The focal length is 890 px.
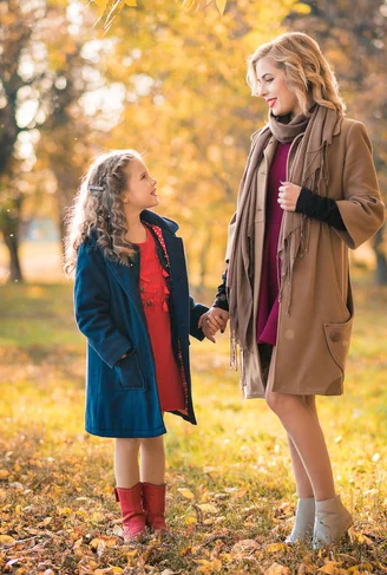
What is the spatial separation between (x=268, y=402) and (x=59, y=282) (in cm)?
2890

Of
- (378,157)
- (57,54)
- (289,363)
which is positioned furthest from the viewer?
(378,157)

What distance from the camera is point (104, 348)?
14.0ft

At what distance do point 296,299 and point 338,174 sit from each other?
611 millimetres

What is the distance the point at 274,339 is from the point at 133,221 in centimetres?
100

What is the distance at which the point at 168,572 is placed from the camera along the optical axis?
3927mm

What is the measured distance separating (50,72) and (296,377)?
18948 mm

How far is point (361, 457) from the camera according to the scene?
6.27 metres

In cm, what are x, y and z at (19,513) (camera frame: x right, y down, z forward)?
(-99, 128, 508)

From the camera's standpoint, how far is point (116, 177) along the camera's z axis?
451 cm

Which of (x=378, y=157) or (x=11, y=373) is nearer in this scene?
(x=11, y=373)

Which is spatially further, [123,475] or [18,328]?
[18,328]

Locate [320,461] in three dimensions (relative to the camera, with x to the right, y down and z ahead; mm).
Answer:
(592, 809, 4156)

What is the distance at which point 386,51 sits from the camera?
15857mm

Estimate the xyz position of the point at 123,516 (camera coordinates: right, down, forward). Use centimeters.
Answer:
(-36, 117, 456)

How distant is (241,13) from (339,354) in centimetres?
1122

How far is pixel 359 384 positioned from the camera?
33.2 ft

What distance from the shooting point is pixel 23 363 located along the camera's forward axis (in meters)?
12.9

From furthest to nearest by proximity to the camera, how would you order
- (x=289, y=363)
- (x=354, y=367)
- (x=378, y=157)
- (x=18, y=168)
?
(x=18, y=168) > (x=378, y=157) > (x=354, y=367) > (x=289, y=363)

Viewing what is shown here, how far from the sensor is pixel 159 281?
4.57 metres

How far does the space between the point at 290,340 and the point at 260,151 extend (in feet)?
3.12

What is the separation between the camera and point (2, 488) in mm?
5688
